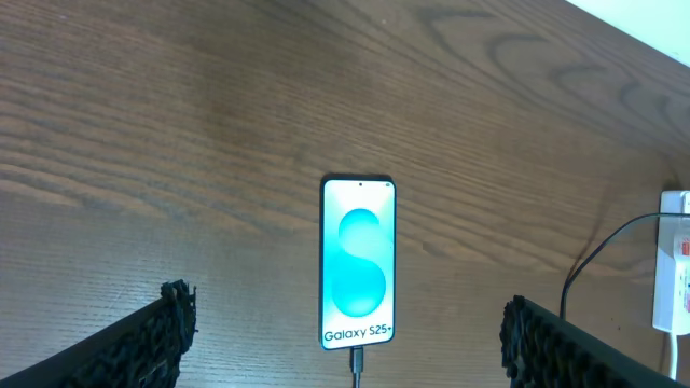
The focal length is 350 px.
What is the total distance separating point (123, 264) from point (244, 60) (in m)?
0.193

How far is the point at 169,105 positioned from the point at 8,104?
10.3 centimetres

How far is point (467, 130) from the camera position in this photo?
1.284 feet

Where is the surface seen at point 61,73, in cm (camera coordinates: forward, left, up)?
(25.6, 21.2, 8.9)

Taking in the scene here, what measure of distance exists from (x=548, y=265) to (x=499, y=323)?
0.330 feet

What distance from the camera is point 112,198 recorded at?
0.266m

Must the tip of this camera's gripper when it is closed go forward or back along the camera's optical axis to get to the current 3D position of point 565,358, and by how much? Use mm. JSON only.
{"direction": "back", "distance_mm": 23}

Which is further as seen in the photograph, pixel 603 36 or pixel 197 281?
pixel 603 36

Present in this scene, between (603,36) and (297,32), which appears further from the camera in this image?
(603,36)

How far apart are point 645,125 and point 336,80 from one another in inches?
19.13

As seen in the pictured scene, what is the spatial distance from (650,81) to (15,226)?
2.528 ft

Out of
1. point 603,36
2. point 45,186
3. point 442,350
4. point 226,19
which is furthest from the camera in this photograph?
point 603,36

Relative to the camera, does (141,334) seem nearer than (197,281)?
Yes

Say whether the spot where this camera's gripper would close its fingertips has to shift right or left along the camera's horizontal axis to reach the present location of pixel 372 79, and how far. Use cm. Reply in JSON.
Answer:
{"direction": "right", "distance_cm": 2.6}

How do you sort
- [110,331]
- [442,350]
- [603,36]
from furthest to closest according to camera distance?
[603,36] → [442,350] → [110,331]

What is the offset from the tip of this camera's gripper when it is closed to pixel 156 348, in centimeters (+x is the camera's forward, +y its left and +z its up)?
(-0.7, 4.7, -0.5)

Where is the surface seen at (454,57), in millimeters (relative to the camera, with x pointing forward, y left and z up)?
(387, -118, 152)

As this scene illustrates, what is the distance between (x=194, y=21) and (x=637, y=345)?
681 millimetres

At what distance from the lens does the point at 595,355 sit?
0.065 m

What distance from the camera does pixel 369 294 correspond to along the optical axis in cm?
33.4

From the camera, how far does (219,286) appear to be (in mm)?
293

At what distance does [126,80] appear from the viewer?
0.272m

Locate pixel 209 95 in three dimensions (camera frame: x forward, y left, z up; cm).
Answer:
(29.4, 11.6, 8.4)

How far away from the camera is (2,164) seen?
24.3cm

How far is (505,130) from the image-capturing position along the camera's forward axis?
412 mm

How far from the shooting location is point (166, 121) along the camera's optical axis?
281 millimetres

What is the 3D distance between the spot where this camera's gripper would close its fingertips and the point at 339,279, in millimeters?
233
